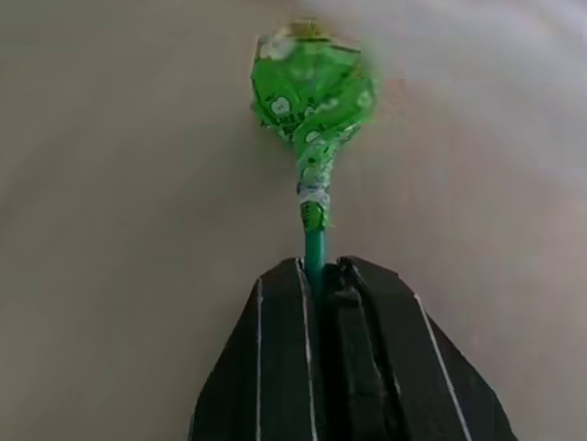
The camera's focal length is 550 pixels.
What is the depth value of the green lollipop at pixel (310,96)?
It's roughly 4.5 in from the lens.
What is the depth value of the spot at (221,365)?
It's roughly 2.6 in from the lens.
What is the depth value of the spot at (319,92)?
It's roughly 4.5 in from the lens.
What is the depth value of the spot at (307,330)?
It's roughly 2.6 in from the lens.
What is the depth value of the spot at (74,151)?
It's roughly 4.4 in from the lens.
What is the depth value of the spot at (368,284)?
It's roughly 3.0 in from the lens.
